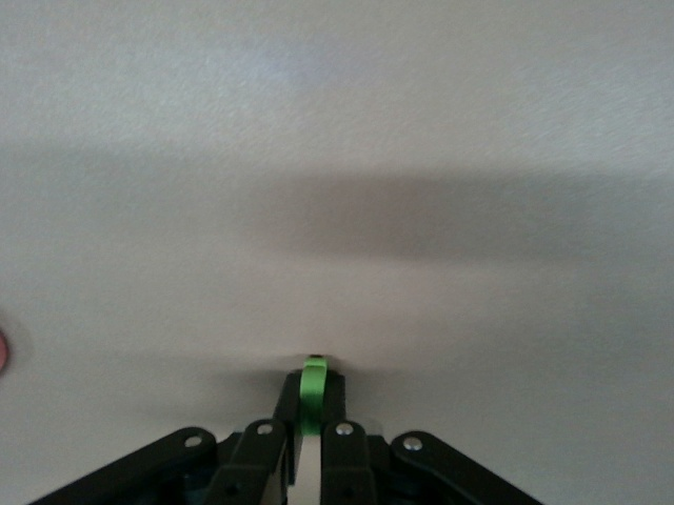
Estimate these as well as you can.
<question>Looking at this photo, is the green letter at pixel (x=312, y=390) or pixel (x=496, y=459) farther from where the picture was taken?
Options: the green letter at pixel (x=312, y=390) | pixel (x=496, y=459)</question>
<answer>pixel (x=496, y=459)</answer>
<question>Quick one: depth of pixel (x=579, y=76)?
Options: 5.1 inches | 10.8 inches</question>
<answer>5.1 inches</answer>
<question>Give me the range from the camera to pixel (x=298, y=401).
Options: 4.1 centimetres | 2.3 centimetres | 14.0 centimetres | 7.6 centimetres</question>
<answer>14.0 centimetres</answer>
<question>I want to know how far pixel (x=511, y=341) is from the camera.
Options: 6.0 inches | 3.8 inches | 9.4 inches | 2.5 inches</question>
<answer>6.0 inches</answer>
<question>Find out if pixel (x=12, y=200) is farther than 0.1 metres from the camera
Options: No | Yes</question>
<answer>Yes</answer>
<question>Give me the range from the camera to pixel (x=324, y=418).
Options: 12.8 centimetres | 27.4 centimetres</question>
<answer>12.8 centimetres</answer>
